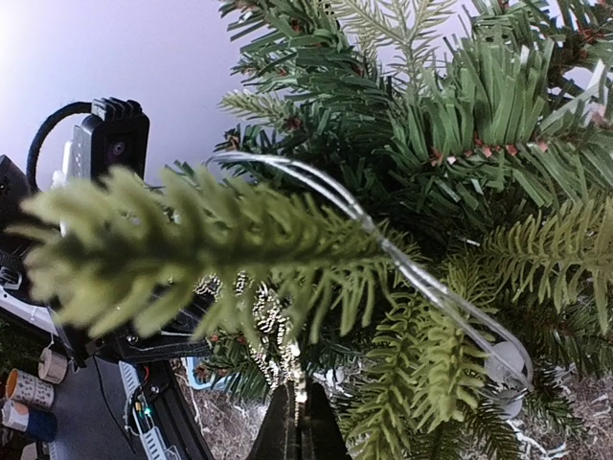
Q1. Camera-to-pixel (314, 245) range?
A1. Roughly 6.2 cm.

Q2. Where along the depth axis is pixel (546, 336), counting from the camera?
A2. Estimated at 8.8 cm.

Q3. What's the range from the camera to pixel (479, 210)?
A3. It's about 7.7 cm away.

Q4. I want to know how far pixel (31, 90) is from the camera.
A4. 40.1 cm from the camera.

